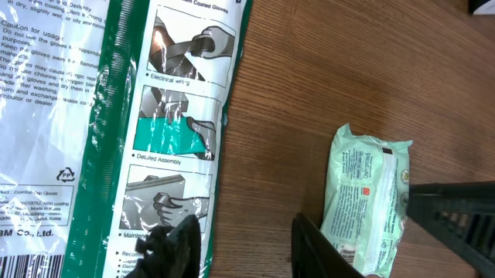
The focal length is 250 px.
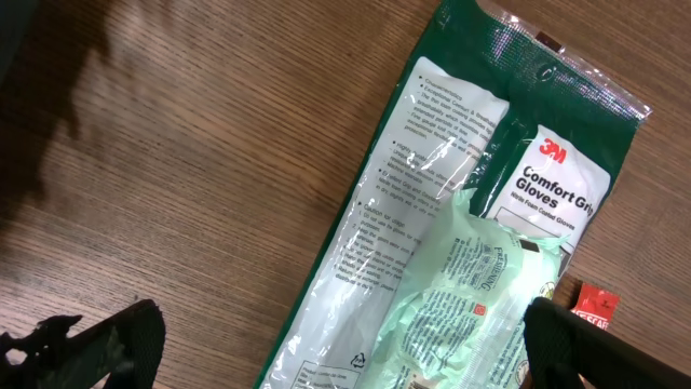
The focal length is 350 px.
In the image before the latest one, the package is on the left.
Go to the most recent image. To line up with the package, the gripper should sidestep right.
